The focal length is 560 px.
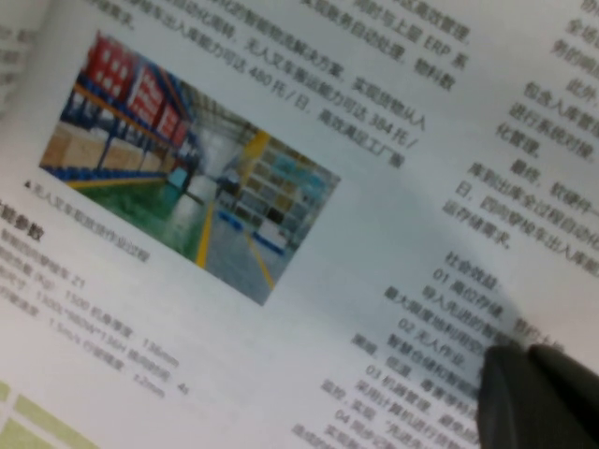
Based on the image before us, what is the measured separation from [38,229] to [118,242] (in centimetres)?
2.1

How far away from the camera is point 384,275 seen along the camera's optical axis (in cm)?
12.6

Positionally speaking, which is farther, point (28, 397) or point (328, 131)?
point (28, 397)

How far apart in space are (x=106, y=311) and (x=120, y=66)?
0.196 ft

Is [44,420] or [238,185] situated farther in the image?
[44,420]

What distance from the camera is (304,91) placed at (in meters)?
0.122

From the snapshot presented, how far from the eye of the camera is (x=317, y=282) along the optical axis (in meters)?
0.130

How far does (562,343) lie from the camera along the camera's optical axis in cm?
12.1

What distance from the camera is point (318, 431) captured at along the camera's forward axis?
0.137 m

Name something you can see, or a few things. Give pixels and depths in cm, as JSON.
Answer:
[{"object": "warehouse aisle", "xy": [188, 187], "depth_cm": 13.2}]

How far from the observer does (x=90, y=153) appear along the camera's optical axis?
135mm

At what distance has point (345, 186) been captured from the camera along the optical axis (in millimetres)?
124

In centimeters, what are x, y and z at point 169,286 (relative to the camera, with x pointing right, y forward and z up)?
(-3.1, 13.8, -1.2)

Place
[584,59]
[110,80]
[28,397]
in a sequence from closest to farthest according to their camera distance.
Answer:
1. [584,59]
2. [110,80]
3. [28,397]

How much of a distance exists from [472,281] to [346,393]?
39 mm

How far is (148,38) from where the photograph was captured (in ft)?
0.417

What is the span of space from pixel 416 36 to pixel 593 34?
3.3 centimetres

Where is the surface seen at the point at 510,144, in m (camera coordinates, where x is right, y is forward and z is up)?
(0.044, 0.116, 0.019)
